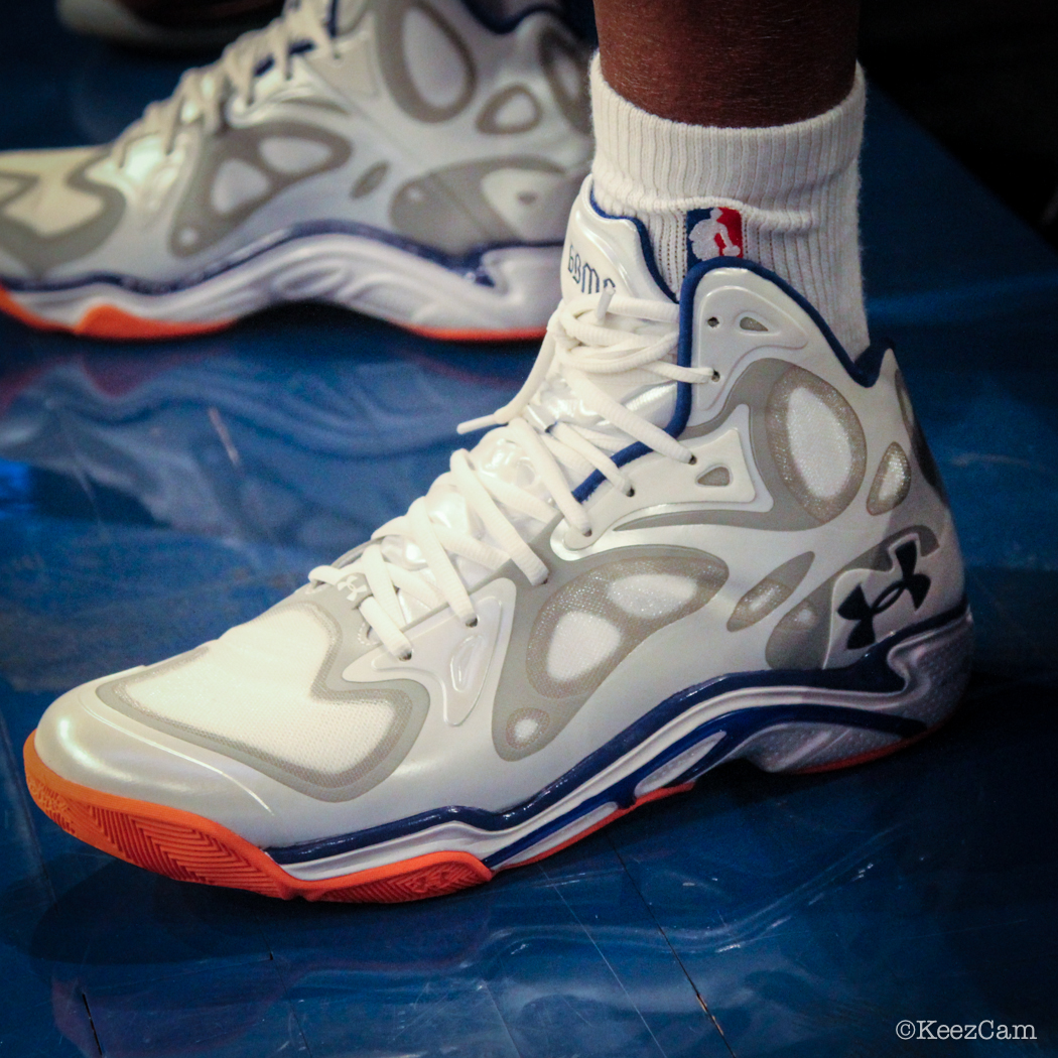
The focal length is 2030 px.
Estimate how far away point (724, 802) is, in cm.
69.7
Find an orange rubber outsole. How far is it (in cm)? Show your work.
Location: (252, 868)
Edge pixels: (42, 810), (931, 728)
Size in pixels = √((931 − 42)² + (810 − 728)²) = 893 px
Physical size ≈ 28.6 cm
Depth = focal length × physical size / size in pixels = 2030 × 28.6 / 893 = 65.0 cm
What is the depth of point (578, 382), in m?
0.662
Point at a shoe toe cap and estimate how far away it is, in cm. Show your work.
Location: (141, 763)
Edge pixels: (41, 718), (268, 820)
Size in pixels = √((268 − 41)² + (820 − 718)²) = 249 px
Physical size ≈ 7.9 cm
Depth = focal length × physical size / size in pixels = 2030 × 7.9 / 249 = 64.4 cm
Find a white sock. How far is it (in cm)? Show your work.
Location: (750, 184)
Edge pixels: (596, 135), (858, 244)
Size in pixels = √((858 − 596)² + (244 − 135)²) = 284 px
Physical size ≈ 8.8 cm
Depth = focal length × physical size / size in pixels = 2030 × 8.8 / 284 = 62.9 cm
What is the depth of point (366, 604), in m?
0.672
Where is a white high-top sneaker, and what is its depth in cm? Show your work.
Location: (558, 611)
Edge pixels: (102, 845), (921, 432)
Size in pixels = √((921 − 102)² + (845 − 432)²) = 917 px
Physical size ≈ 29.8 cm
Depth = focal length × physical size / size in pixels = 2030 × 29.8 / 917 = 66.0 cm
